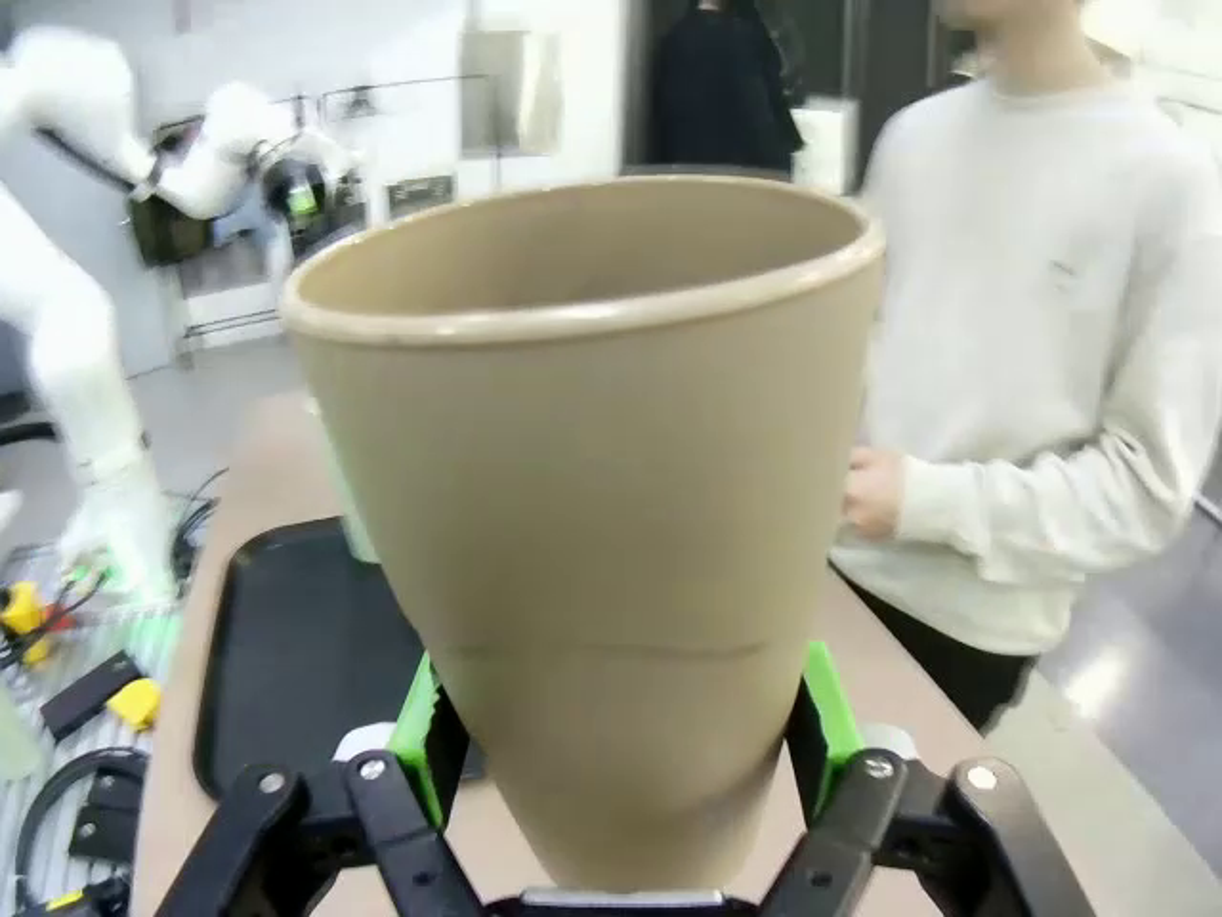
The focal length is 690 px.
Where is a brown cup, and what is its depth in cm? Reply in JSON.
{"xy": [587, 390], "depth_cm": 6.4}
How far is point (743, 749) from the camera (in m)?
0.109
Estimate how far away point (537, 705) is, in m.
0.094
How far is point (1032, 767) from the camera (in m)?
1.334
